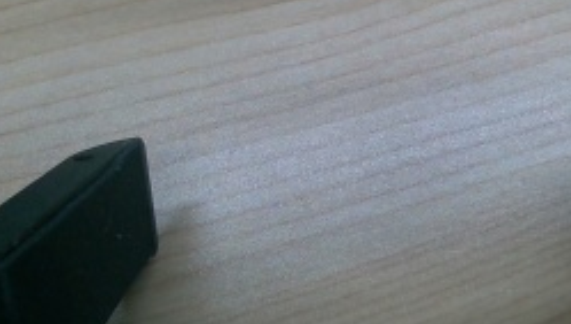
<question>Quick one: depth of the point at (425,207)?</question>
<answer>9.9 centimetres</answer>
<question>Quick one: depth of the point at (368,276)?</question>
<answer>9.5 centimetres</answer>
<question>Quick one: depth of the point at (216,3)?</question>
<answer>12.4 centimetres</answer>
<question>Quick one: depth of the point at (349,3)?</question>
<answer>12.0 centimetres</answer>
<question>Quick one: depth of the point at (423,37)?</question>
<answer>11.4 centimetres</answer>
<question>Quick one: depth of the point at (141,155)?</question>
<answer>8.6 centimetres</answer>
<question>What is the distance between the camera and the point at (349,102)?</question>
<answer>11.0 centimetres</answer>
